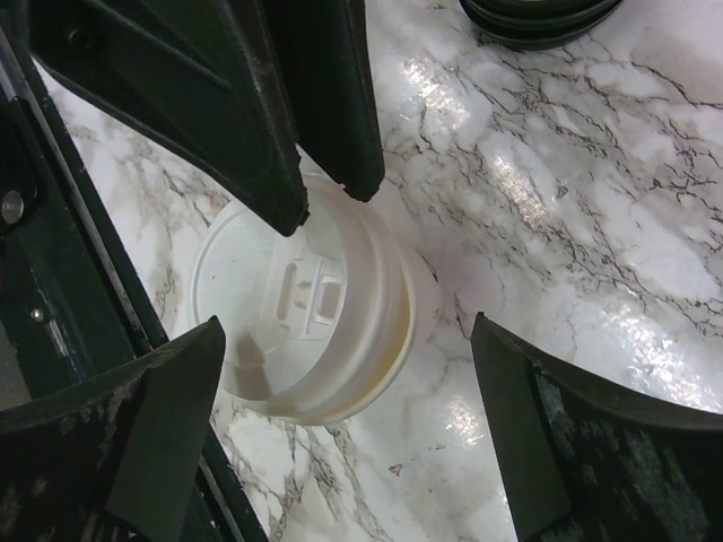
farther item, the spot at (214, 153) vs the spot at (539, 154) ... The spot at (539, 154).
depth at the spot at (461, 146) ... 25.4 centimeters.
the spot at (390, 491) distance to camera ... 26.4 centimeters.
